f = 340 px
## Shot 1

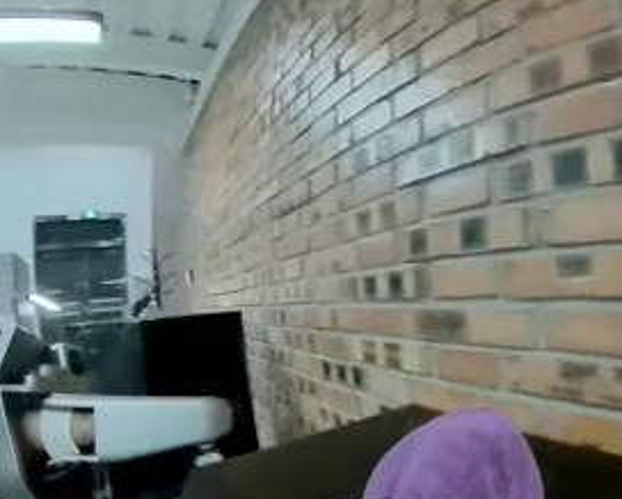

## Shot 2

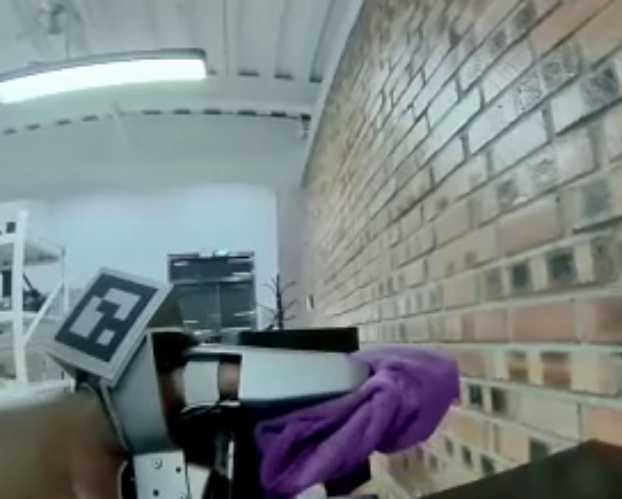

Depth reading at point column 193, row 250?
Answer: 160 inches.
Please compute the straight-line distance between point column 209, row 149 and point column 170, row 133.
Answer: 14 inches.
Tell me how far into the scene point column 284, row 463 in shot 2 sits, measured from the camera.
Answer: 7 inches.
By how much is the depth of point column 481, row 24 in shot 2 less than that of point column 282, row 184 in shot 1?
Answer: 20 inches.
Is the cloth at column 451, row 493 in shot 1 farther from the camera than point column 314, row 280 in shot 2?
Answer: Nope.
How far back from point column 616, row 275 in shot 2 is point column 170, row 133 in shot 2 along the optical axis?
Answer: 104 inches.
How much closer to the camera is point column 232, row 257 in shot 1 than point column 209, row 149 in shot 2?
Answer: 54 inches.
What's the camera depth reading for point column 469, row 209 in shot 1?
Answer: 17 inches.
